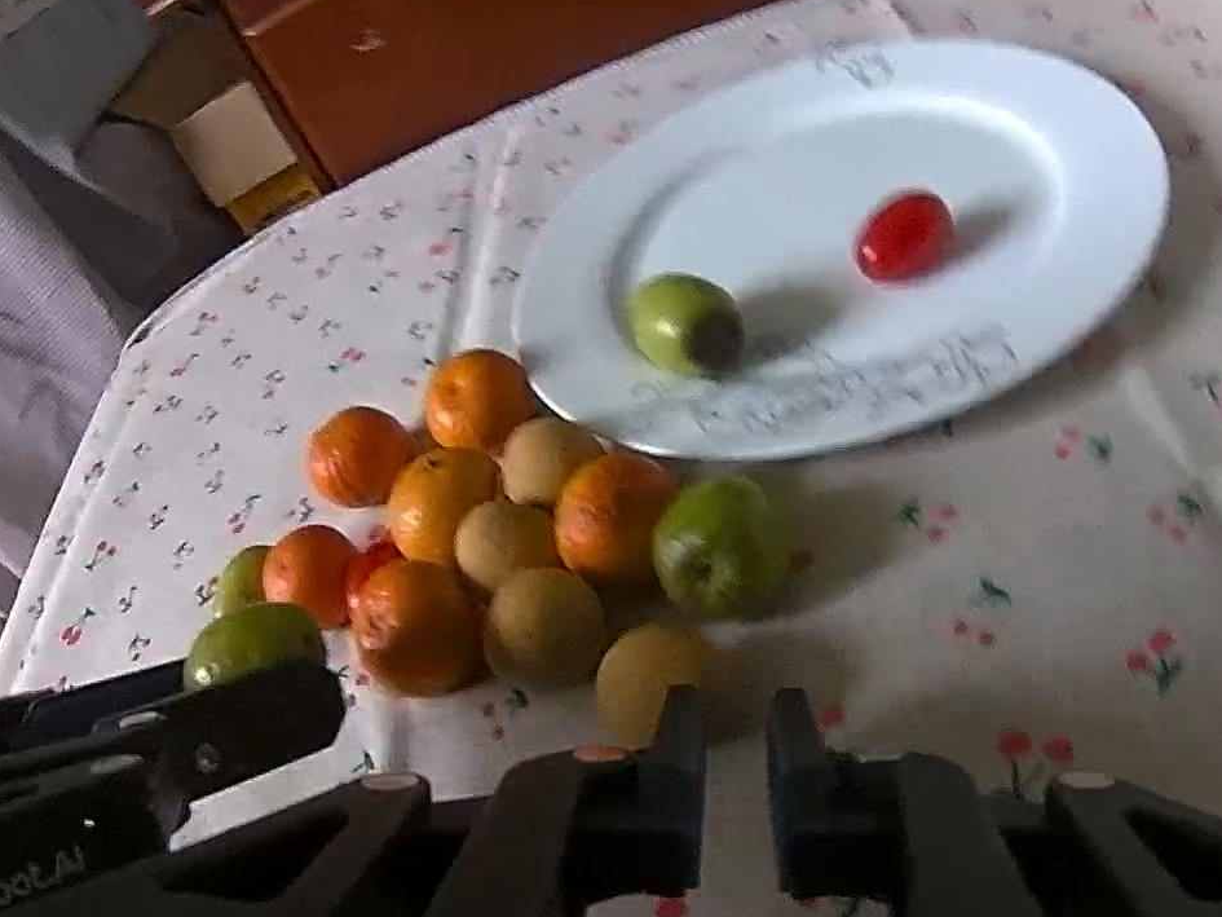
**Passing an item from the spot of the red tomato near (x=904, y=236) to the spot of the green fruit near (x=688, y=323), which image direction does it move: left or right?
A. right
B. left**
B. left

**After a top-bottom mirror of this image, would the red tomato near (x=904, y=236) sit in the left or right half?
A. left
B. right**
B. right

